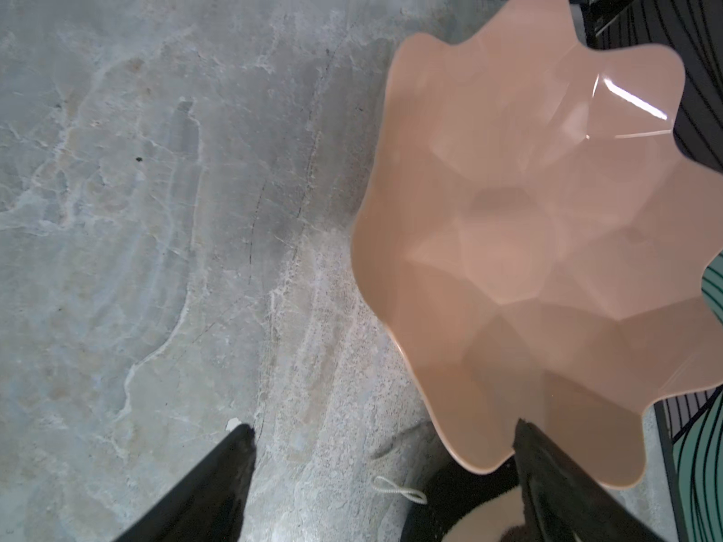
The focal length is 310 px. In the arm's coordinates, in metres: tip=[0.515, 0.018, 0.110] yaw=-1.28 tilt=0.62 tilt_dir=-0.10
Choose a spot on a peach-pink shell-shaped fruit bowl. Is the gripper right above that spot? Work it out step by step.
Peach-pink shell-shaped fruit bowl: at (541, 230)
Spot straight below the gripper: (337, 370)
Error right in the picture ~ 0.163 m
Error up in the picture ~ 0.096 m
Picture right, in the arm's axes = (cos(yaw), sin(yaw)) = (cos(-1.28), sin(-1.28)) = (0.287, -0.958)
Picture up, in the arm's axes = (-sin(yaw), cos(yaw)) = (0.958, 0.287)
Move = error right * picture right + error up * picture up = 0.163 * (0.287, -0.958) + 0.096 * (0.958, 0.287) = (0.139, -0.129) m
Goal = tip + move = (0.515, 0.018) + (0.139, -0.129) = (0.654, -0.111) m
Distance to move = sqrt(0.139**2 + (-0.129)**2) = 0.190 m
Lined up (within 0.02 m)? 0.190 >= 0.02, so no
